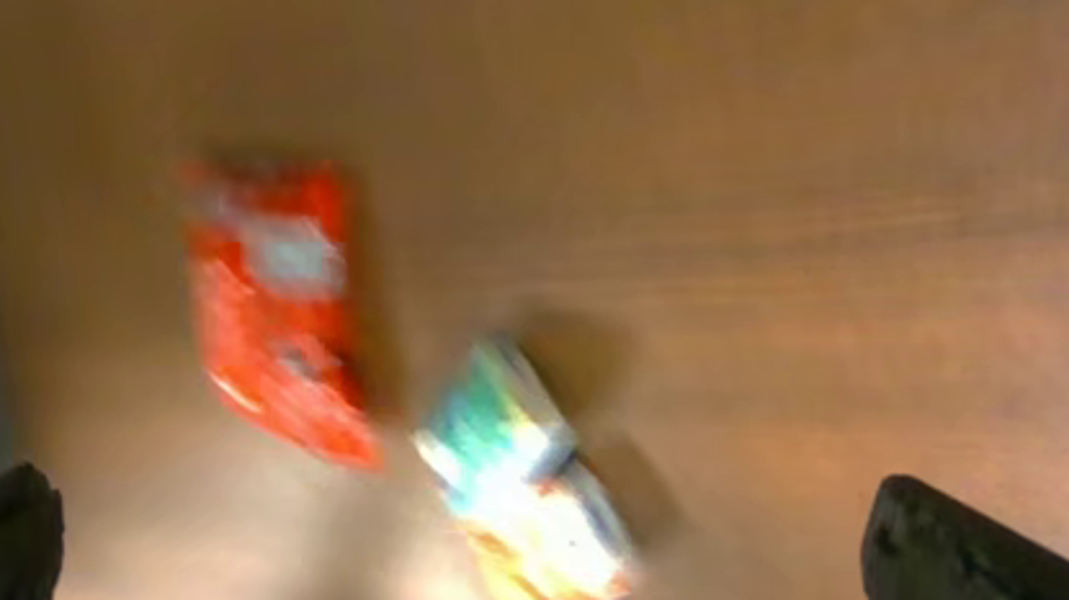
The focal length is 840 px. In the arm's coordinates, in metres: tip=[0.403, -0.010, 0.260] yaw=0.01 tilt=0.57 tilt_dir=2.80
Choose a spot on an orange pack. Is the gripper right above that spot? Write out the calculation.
Orange pack: pixel (269, 227)
Going straight down, the gripper lands at: (826, 158)
Gap right in the picture ~ -0.280 m
Gap up in the picture ~ -0.065 m
Picture right, in the arm's axes = (cos(yaw), sin(yaw)) = (cos(0.01), sin(0.01)) = (1.000, 0.010)
Picture up, in the arm's axes = (-sin(yaw), cos(yaw)) = (-0.010, 1.000)
Move = gap right * picture right + gap up * picture up = -0.280 * (1.000, 0.010) + (-0.065) * (-0.010, 1.000) = (-0.279, -0.068) m
Goal = tip + move = (0.403, -0.010) + (-0.279, -0.068) = (0.124, -0.078) m
Length of the move = sqrt((-0.279)**2 + (-0.068)**2) = 0.287 m
Lined up (within 0.02 m)? 0.287 >= 0.02, so no
